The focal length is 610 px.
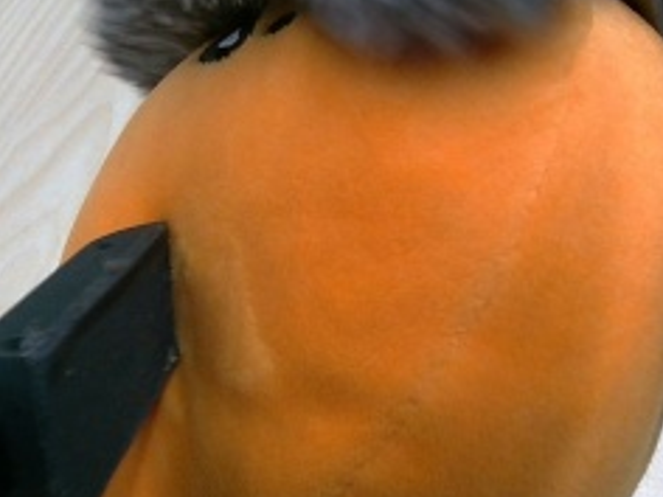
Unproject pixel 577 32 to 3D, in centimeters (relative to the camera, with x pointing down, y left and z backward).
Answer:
(-2.6, -3.0, -7.0)

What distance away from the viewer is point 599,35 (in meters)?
0.071

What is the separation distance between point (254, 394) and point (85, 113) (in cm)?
21.3

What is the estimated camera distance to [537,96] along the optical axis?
0.068 metres

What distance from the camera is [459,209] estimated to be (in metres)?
0.068

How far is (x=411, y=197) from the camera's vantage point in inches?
2.74

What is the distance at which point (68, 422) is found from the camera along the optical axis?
0.063 meters

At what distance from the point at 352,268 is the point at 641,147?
3.7 cm

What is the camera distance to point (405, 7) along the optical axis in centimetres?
6.9

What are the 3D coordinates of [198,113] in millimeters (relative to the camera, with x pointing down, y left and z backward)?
(-19, 19, -87)

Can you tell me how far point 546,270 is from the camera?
0.067 m

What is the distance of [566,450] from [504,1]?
52 mm

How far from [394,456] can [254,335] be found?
2.2 cm

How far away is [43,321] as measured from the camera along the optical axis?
0.064 metres

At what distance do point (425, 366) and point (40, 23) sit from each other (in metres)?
0.297

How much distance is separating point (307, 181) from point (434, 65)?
0.021 meters

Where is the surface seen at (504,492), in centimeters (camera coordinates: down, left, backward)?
(2.8, -2.0, -7.1)

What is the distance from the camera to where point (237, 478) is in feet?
0.255
